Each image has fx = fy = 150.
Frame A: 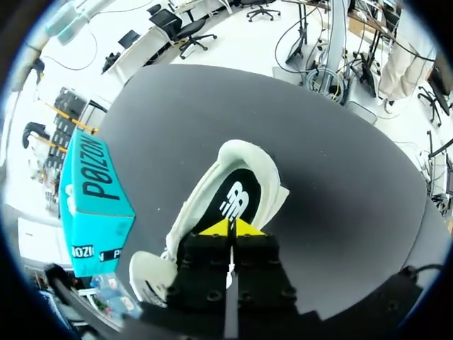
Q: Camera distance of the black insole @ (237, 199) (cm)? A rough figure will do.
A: 16
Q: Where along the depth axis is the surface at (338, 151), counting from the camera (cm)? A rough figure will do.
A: 19
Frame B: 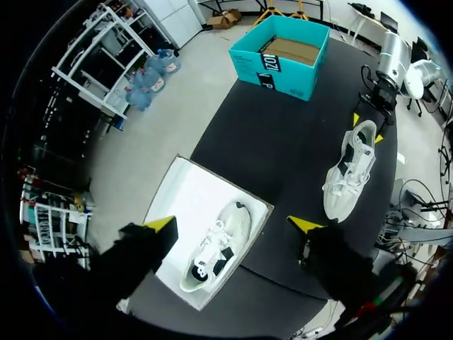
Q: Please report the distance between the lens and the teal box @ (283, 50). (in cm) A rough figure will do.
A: 50
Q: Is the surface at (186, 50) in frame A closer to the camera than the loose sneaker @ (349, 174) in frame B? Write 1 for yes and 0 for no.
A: 0
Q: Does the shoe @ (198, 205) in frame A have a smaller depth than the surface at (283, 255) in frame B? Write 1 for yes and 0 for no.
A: 1
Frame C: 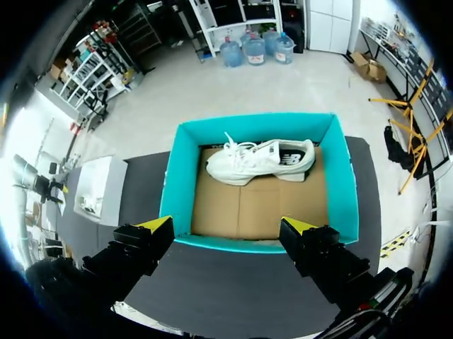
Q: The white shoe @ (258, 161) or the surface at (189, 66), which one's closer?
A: white shoe @ (258, 161)
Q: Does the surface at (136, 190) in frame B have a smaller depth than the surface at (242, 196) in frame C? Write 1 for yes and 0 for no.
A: 0
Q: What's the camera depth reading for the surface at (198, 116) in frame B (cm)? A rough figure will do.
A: 154
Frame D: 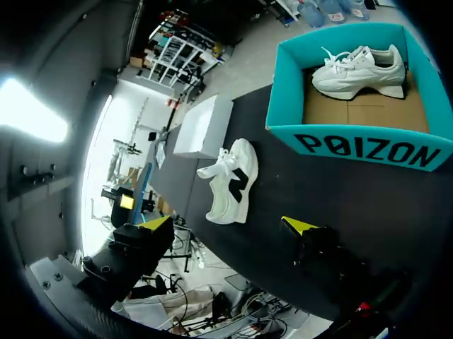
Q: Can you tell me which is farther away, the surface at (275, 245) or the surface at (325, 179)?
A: surface at (275, 245)
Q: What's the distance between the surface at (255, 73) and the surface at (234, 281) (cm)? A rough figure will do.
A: 253
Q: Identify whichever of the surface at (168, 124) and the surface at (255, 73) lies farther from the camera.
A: surface at (168, 124)
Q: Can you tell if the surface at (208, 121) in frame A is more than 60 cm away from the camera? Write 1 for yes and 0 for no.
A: 0
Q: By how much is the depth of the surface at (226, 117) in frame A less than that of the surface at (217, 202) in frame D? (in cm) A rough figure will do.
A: 21
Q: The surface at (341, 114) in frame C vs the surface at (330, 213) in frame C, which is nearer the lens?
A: surface at (330, 213) in frame C
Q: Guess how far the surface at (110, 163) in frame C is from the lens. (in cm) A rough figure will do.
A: 48
